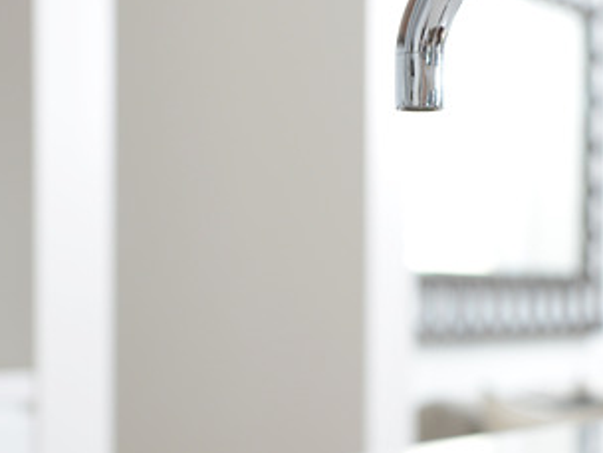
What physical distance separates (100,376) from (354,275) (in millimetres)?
857

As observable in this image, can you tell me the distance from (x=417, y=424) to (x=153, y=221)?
122cm

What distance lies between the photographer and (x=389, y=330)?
3.68 m

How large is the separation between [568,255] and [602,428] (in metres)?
3.93

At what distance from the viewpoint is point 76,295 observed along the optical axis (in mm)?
2966

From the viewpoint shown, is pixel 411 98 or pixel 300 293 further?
pixel 300 293

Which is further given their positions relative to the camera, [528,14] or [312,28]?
[528,14]

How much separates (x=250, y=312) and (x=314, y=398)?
0.27m

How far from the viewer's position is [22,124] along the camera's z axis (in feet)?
9.47

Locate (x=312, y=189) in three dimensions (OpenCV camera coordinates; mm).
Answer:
(26, -85, 3720)

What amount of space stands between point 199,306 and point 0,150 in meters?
1.08

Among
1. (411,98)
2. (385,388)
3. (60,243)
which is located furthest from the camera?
(385,388)

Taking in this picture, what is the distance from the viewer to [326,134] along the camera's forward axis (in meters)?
3.70

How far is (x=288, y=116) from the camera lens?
3761 millimetres

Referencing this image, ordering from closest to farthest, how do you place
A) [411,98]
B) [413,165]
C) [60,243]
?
[411,98]
[60,243]
[413,165]

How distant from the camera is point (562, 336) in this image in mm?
5800

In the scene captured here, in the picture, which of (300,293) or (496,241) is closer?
(300,293)

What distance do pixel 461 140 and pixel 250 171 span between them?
1568mm

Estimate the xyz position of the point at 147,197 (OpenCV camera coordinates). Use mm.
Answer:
(-384, -71, 3996)

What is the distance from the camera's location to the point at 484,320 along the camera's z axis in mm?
5162

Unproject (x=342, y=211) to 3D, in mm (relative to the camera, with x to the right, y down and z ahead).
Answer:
(94, -34, 3672)

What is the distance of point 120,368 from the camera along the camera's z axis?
4040mm

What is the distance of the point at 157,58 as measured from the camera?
398 centimetres
